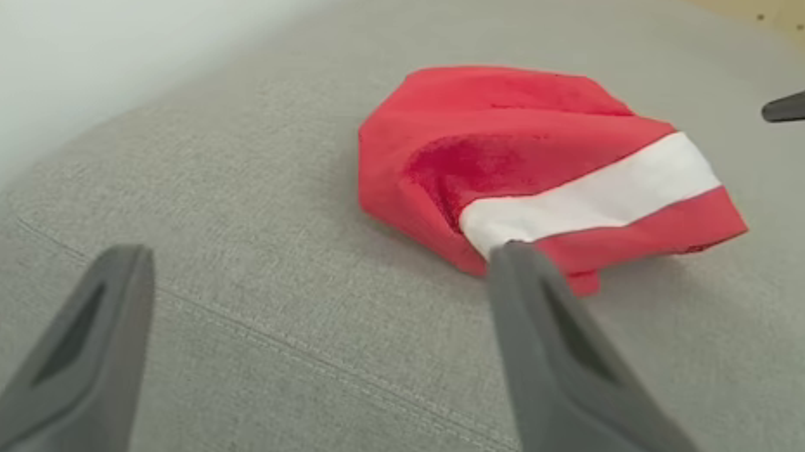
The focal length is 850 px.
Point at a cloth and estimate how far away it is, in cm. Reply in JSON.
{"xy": [511, 154], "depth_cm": 46.0}
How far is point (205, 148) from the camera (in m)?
0.542
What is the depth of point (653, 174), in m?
0.454
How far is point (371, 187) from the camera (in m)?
0.470
